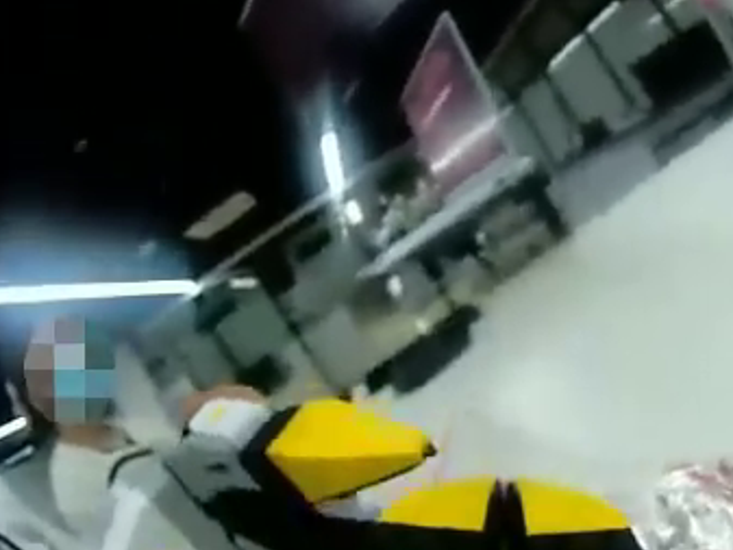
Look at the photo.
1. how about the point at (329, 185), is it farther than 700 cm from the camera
No
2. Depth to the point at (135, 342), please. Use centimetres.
523.2 cm
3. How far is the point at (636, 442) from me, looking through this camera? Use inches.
6.7 in
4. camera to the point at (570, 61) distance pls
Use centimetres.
367.6 cm
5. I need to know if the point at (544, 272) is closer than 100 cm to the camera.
Yes
